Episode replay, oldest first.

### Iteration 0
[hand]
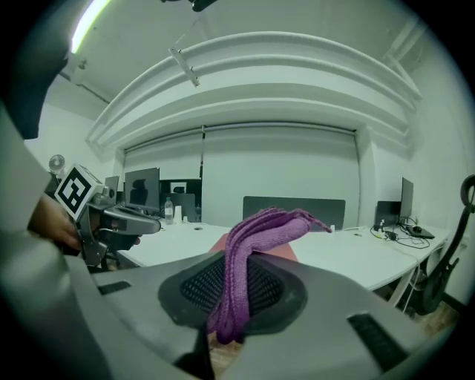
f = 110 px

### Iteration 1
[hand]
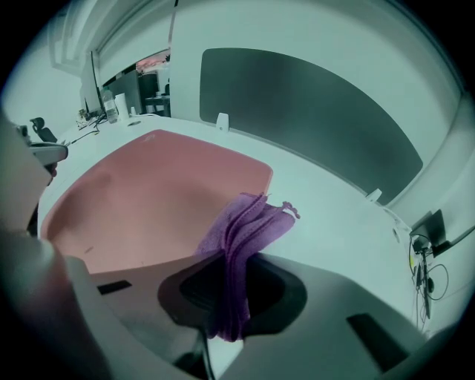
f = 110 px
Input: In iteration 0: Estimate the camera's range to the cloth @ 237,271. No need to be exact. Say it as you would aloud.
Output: nine centimetres

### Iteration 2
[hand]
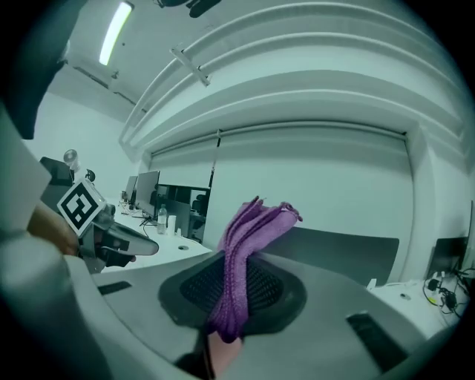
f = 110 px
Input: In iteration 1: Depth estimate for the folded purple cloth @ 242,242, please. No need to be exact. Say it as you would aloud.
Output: ten centimetres
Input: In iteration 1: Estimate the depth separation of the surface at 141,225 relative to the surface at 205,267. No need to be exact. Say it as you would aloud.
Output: four centimetres
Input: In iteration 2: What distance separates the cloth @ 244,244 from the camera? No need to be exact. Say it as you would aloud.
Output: nine centimetres
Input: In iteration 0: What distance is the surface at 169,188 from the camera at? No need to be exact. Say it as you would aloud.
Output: one hundred twenty-four centimetres
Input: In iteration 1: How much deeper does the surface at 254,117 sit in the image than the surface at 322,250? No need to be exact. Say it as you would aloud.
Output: fifteen centimetres
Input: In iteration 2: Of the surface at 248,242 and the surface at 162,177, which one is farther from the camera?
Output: the surface at 162,177
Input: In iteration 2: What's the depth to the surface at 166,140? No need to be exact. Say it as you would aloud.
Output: one hundred thirty-two centimetres
